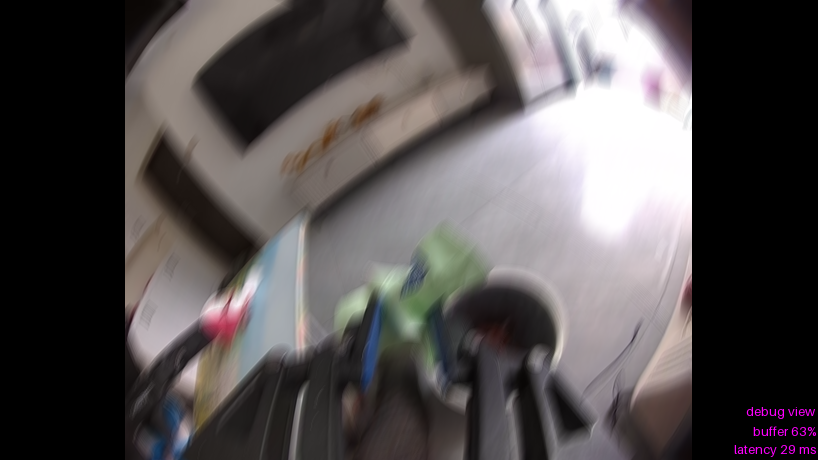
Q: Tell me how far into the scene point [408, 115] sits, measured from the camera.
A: roughly 4.4 feet
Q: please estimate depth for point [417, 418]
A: roughly 1.0 feet
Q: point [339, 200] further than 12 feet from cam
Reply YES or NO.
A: NO
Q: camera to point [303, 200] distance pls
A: roughly 4.6 feet
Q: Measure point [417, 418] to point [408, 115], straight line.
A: roughly 5.4 feet
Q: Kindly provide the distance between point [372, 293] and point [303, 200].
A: roughly 4.8 feet
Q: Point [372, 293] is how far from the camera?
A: roughly 0.4 feet
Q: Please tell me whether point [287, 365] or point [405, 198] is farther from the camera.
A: point [405, 198]
